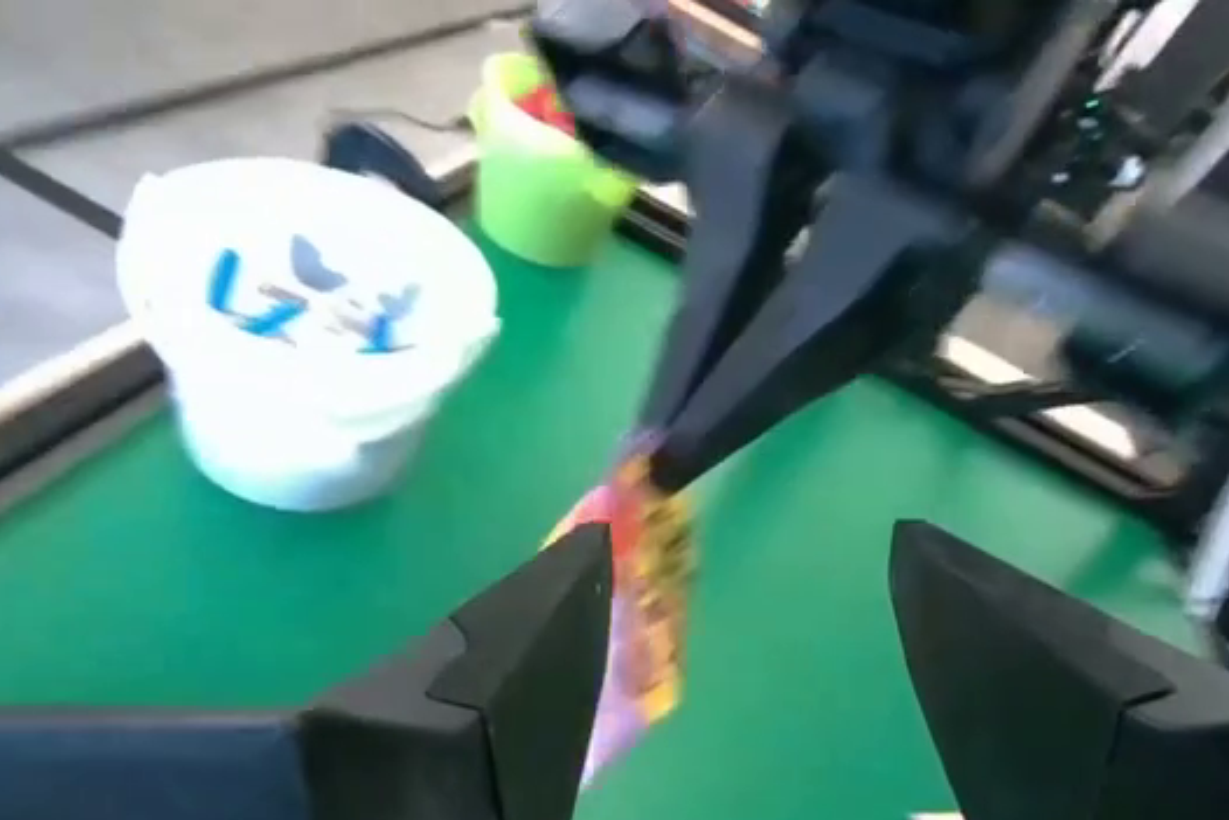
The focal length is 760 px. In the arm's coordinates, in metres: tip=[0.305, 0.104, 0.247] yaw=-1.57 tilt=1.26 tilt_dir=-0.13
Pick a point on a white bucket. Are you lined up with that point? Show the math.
White bucket: at (304, 412)
Going straight down, the gripper lands at: (639, 730)
Offset right in the image ≈ -0.118 m
Offset up in the image ≈ 0.173 m
Image right, in the arm's axes = (cos(yaw), sin(yaw)) = (cos(-1.57), sin(-1.57)) = (0.001, -1.000)
Image up, in the arm's axes = (-sin(yaw), cos(yaw)) = (1.000, 0.001)
Move = offset right × image right + offset up × image up = -0.118 × (0.001, -1.000) + 0.173 × (1.000, 0.001) = (0.173, 0.118) m
Target = tip + move = (0.305, 0.104) + (0.173, 0.118) = (0.478, 0.222) m
Length of the move = √(0.173² + 0.118²) = 0.209 m
Lined up (within 0.02 m)? 0.209 ≥ 0.02, so no
